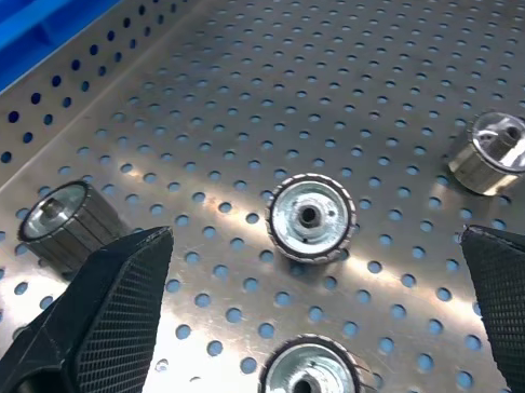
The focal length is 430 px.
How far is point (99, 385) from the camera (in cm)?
6.5
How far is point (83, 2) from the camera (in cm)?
25.4
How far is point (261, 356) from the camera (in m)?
0.186
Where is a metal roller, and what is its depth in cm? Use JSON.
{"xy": [72, 221], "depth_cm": 18.6}
